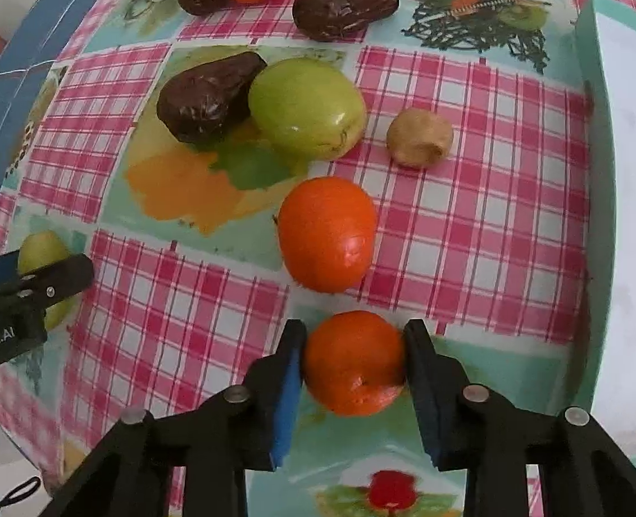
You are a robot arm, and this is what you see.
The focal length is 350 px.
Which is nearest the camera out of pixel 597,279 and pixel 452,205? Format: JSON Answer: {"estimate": "pixel 597,279"}
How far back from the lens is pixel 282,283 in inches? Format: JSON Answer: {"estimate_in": 5.4}
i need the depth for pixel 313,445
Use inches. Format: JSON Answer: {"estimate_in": 4.9}
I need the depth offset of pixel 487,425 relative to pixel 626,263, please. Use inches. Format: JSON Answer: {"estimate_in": -1.6}
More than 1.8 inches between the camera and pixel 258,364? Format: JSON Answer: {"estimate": true}
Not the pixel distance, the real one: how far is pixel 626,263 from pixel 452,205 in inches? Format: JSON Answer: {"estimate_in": 3.4}
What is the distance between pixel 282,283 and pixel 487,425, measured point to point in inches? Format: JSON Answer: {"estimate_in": 3.7}
